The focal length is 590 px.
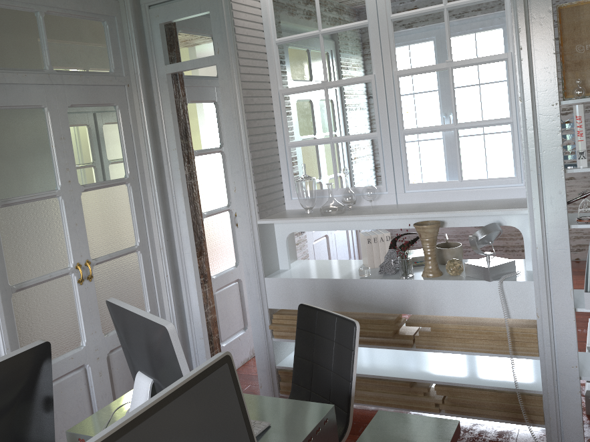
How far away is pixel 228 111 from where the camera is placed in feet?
11.2

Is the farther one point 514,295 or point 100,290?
point 100,290

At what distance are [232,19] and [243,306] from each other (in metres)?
2.19

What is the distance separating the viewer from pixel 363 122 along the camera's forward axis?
135 inches

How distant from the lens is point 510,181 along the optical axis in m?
3.09

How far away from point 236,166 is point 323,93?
2.23 feet

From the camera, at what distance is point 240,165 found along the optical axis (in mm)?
3423

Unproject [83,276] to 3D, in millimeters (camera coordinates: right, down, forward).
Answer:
(-1136, 298, 3181)

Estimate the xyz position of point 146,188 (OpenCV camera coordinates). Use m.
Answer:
(-0.91, -0.20, 3.62)

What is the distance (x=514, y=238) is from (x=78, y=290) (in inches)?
191

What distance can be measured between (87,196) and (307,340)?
1.49 metres

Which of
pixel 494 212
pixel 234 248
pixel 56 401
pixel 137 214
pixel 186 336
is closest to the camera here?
pixel 494 212

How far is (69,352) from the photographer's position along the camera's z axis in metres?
3.11

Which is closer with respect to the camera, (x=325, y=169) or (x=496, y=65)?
(x=496, y=65)

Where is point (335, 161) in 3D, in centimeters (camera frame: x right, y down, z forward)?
(24, -36, 353)

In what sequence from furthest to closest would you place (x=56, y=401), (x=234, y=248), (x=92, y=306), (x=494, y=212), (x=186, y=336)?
(x=234, y=248) > (x=186, y=336) > (x=92, y=306) > (x=56, y=401) > (x=494, y=212)

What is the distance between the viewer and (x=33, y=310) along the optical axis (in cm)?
292

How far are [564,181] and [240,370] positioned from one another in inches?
106

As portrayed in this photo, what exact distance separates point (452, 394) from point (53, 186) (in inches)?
91.7

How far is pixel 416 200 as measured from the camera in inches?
132

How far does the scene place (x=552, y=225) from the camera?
2.73 m

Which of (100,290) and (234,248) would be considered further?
(234,248)

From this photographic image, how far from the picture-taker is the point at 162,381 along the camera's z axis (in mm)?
1733
